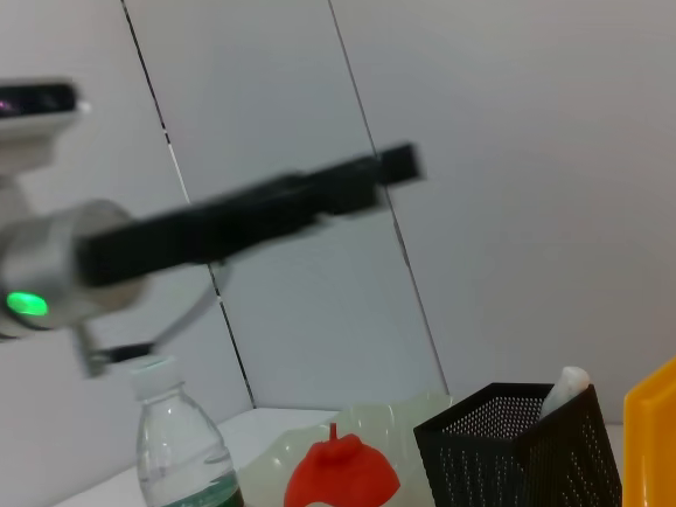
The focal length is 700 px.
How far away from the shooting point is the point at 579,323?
597 millimetres

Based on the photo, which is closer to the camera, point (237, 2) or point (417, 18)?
point (417, 18)

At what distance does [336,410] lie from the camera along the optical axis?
0.889 metres

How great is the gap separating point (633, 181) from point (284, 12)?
1.381 feet

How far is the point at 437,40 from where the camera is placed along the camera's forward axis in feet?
2.057

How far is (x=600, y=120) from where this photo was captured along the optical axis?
53.6 centimetres

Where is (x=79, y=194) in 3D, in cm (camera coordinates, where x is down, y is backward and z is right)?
(-7.8, -93.7, -33.9)

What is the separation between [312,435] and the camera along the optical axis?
0.631 m

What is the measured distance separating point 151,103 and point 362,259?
437 mm

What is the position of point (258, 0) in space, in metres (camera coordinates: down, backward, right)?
(-0.283, -0.796, -0.089)

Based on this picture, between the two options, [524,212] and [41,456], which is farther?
[41,456]

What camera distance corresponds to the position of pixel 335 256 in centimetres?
81.2

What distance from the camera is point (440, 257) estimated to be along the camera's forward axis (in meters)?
0.693

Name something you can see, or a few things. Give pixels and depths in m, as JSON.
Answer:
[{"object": "small stem", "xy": [333, 431], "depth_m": 0.536}]

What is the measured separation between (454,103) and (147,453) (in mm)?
388

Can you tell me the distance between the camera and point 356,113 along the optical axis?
725 millimetres

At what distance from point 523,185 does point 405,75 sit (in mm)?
157
